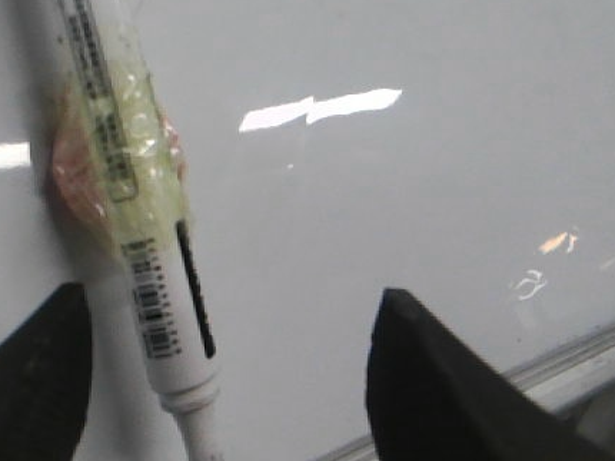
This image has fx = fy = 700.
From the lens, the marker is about 6 inches away.
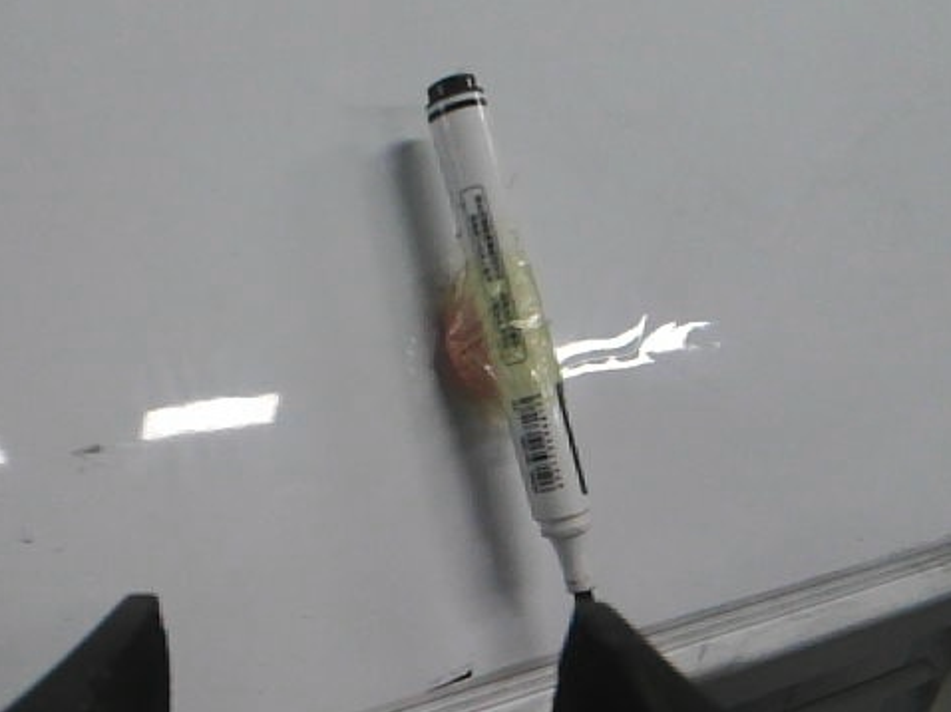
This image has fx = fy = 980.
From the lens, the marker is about 9 inches away.
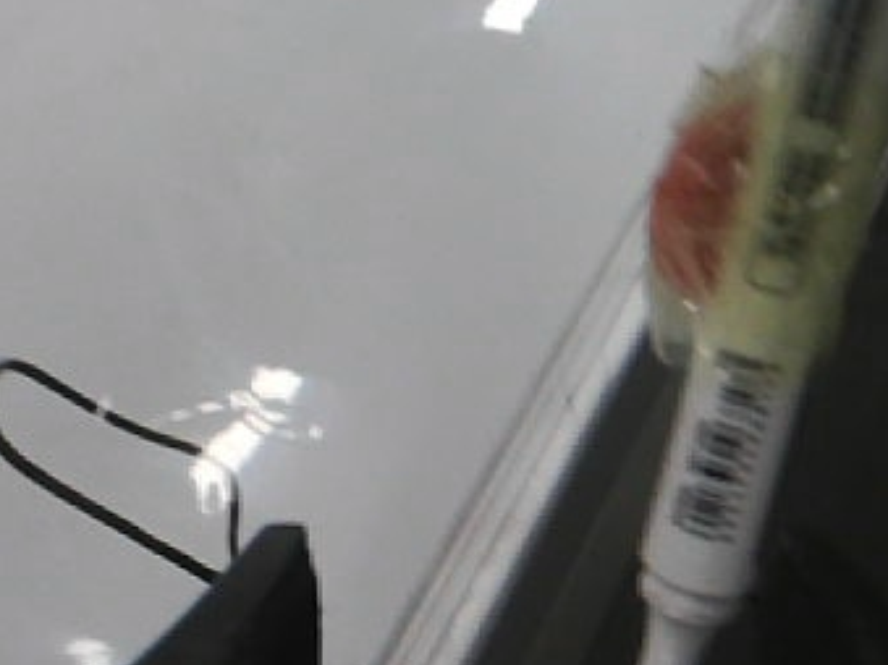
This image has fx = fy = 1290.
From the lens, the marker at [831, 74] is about 6 inches away.
